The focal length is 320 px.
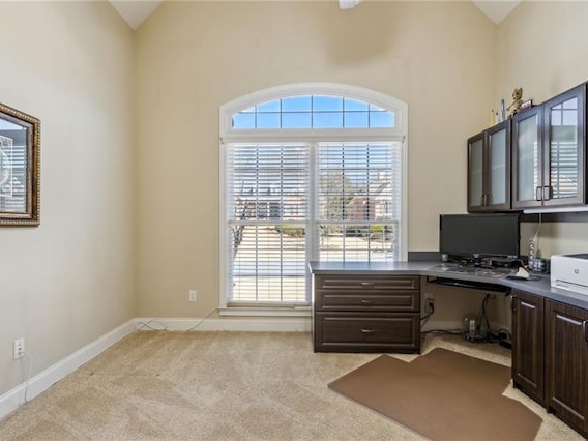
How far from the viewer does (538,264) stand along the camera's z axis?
266 cm

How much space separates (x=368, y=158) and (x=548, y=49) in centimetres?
178

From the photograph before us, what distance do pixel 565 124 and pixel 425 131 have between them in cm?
140

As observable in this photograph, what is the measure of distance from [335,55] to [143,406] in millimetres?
3675

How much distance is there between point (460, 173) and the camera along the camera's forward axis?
11.3 ft

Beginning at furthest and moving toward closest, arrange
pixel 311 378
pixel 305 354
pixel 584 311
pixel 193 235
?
pixel 193 235 → pixel 305 354 → pixel 311 378 → pixel 584 311

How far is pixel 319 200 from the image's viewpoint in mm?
3576

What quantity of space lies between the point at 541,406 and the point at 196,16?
4.64m

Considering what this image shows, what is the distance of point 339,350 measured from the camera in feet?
9.61

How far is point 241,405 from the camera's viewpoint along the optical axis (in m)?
2.13

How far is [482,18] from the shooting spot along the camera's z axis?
11.2 feet

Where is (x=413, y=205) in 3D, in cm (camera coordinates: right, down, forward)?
(132, -17, 349)

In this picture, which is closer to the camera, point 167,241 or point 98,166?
point 98,166

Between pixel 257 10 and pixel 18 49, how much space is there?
7.57 feet

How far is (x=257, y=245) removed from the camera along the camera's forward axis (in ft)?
11.8

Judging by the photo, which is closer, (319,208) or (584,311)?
(584,311)

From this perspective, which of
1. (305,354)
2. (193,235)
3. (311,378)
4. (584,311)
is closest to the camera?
(584,311)

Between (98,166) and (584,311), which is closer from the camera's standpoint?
(584,311)

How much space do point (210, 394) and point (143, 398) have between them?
0.47 metres

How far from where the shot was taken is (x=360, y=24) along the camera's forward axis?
11.4 ft

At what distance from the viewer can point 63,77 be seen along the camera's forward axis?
2539mm

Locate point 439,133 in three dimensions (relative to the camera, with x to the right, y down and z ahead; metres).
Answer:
(1.59, -0.96, 3.46)

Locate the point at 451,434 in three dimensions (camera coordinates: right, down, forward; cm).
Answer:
(92, 124, 183)
